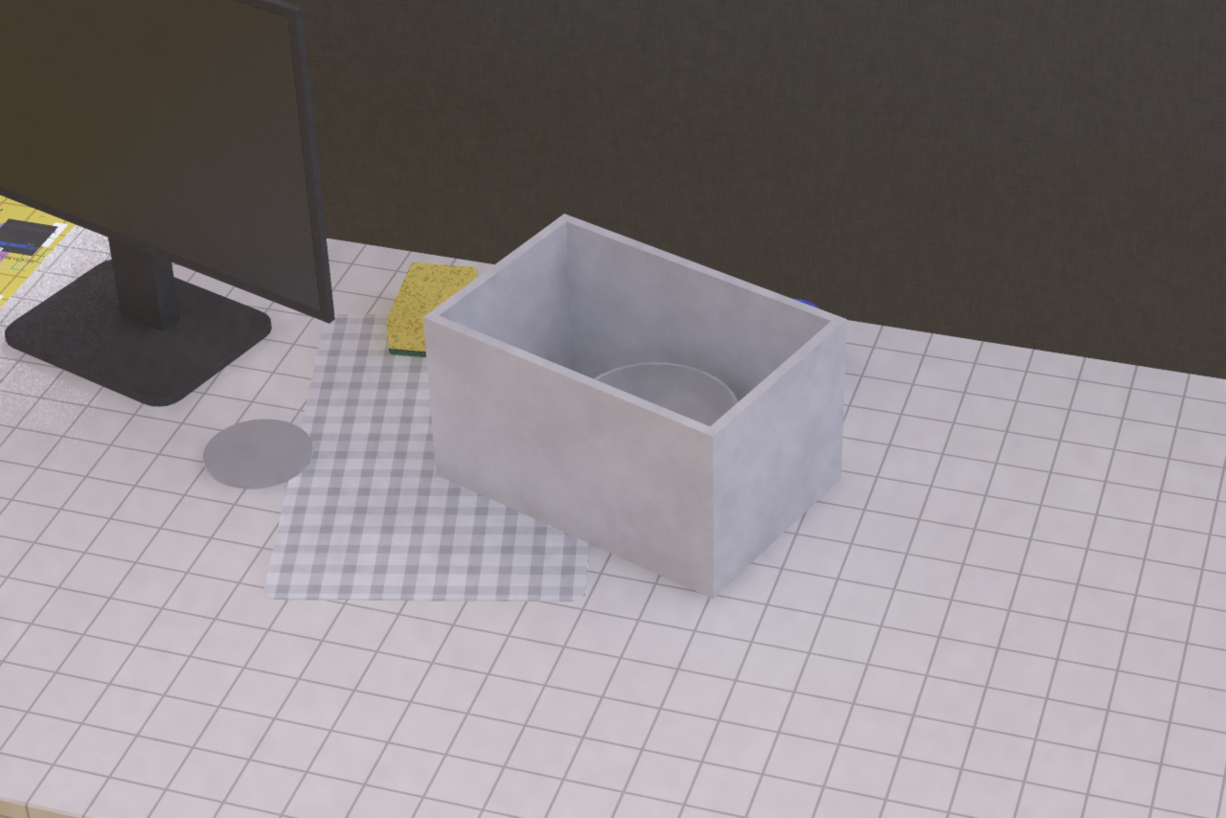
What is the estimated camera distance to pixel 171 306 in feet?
8.17

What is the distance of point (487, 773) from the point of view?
2009 millimetres

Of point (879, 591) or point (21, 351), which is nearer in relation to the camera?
point (879, 591)

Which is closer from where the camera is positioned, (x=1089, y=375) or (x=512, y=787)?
(x=512, y=787)

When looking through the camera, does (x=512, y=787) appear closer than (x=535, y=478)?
Yes

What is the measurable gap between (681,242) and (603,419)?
748 mm

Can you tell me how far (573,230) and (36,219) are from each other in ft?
5.78

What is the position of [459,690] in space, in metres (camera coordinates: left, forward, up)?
(0.124, 2.086, -0.226)

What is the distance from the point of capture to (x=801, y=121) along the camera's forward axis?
2.72 meters

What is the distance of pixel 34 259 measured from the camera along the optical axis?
3.79 meters

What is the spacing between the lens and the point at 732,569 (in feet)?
7.14

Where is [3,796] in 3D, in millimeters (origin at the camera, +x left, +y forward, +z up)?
(471, 2002, -299)

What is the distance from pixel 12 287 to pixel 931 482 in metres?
1.86

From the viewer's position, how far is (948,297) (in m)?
2.79

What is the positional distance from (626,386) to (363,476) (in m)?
0.25

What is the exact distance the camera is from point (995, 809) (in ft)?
6.44

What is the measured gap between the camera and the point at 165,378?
2.43 meters

